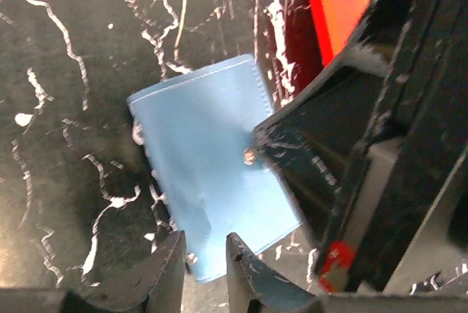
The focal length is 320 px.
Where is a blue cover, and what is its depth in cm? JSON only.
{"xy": [199, 116], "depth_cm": 16.2}
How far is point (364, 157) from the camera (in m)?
0.07
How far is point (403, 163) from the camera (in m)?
0.06
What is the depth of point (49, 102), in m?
0.15
